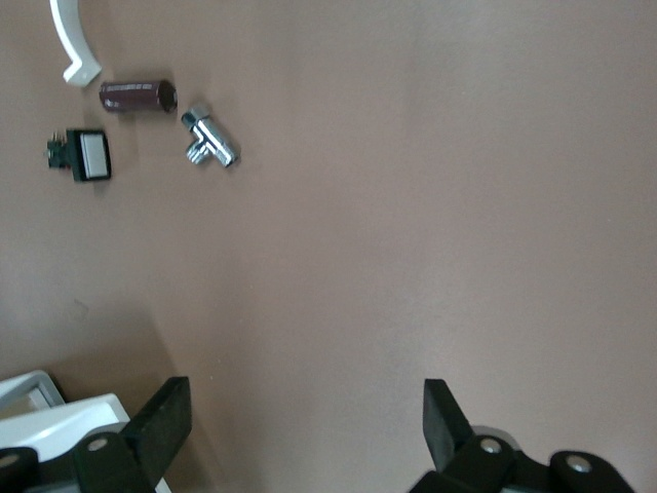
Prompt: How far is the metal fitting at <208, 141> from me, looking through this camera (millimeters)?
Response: 360

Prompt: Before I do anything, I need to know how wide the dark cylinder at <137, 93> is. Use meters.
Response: 0.024

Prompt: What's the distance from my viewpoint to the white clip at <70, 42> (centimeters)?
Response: 35.4

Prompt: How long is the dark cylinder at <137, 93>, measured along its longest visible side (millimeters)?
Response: 66

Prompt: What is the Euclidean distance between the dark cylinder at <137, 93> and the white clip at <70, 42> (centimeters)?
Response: 7.8

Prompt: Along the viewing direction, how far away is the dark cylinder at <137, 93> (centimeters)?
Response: 35.1

